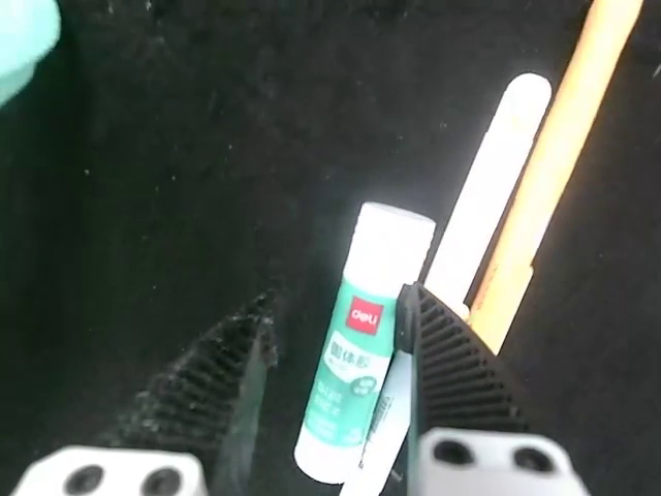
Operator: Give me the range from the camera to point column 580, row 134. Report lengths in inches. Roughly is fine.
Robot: 5 inches
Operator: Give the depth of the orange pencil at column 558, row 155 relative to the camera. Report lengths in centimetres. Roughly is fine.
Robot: 13 centimetres
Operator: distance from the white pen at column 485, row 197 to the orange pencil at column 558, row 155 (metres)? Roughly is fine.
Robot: 0.02 metres
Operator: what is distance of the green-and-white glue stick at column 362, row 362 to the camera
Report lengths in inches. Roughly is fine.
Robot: 5 inches
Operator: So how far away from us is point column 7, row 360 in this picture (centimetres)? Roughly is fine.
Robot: 14 centimetres
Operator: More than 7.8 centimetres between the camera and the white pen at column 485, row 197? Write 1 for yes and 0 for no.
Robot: 1
